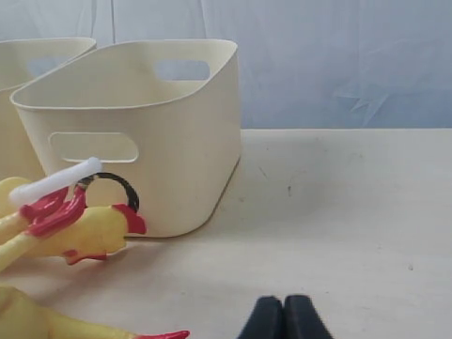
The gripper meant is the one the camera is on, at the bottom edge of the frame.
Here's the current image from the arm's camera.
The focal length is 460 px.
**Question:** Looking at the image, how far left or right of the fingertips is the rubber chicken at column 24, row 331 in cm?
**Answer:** Left by 16.8cm.

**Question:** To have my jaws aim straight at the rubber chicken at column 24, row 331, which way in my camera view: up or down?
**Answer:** Down.

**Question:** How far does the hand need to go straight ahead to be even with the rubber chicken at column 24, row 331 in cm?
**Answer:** Approx. 16.1cm.

